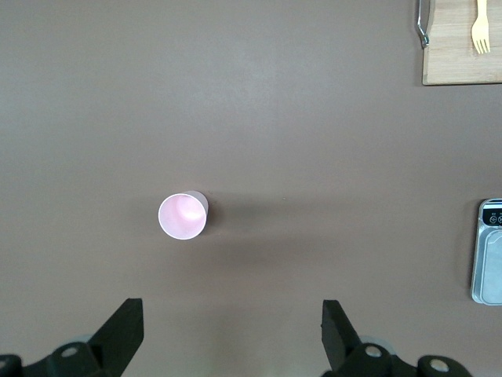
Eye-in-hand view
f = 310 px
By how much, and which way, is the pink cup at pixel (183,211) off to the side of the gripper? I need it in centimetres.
left: 11.9
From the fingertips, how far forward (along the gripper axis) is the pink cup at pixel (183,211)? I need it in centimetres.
39.8
